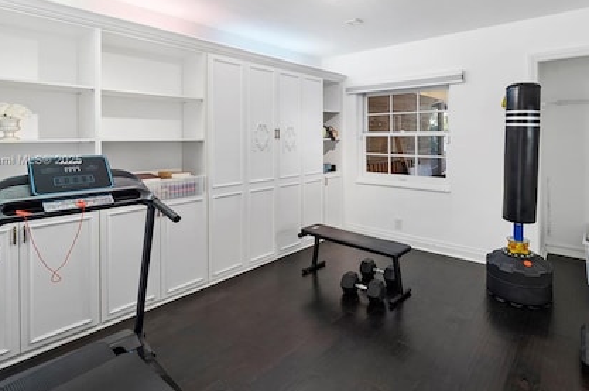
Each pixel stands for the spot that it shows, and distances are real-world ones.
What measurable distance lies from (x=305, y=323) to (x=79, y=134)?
7.90 feet

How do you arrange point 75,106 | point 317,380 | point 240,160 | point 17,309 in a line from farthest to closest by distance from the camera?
point 240,160
point 75,106
point 17,309
point 317,380

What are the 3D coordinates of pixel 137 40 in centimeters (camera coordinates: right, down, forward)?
(-126, -131, 302)

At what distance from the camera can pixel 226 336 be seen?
2.74 m

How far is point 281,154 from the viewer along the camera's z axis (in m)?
4.10

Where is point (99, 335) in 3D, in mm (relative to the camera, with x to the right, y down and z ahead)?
(-1364, 990, 2932)

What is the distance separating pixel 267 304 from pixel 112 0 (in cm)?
300

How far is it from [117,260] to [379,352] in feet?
6.87

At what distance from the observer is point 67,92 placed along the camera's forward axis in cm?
308

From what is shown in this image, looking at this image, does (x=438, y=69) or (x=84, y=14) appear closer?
(x=84, y=14)

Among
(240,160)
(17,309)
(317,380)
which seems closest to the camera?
(317,380)

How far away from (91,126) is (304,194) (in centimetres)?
228

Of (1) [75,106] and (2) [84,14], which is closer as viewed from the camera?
(2) [84,14]

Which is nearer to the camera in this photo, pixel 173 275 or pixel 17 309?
pixel 17 309

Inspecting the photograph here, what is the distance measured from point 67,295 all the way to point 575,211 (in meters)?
4.84

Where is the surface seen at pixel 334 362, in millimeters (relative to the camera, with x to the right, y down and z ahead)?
(283, 1054, 2326)

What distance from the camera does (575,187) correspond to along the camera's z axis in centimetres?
346

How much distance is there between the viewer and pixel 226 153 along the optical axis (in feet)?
11.8

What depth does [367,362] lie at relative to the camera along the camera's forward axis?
2288 millimetres

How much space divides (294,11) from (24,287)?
2.96m

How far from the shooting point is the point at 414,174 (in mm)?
4371

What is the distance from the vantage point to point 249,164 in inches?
149

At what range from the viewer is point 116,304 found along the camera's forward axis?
10.0 feet
